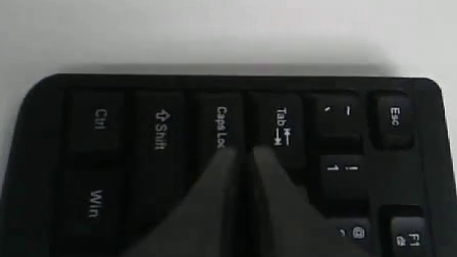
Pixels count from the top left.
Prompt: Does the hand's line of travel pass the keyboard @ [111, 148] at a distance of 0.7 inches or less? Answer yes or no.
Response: no

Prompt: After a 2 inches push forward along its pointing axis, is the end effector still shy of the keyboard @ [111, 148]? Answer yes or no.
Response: no

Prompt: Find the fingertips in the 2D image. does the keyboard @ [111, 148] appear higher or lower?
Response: higher

